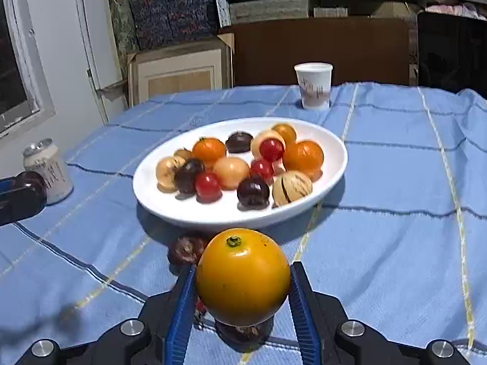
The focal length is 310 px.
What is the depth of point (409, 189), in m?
0.319
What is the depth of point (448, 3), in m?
0.944
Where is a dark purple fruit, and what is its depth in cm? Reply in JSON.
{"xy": [185, 176], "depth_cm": 34.1}
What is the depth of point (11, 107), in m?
1.125
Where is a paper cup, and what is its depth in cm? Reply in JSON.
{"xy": [312, 74], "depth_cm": 52.4}
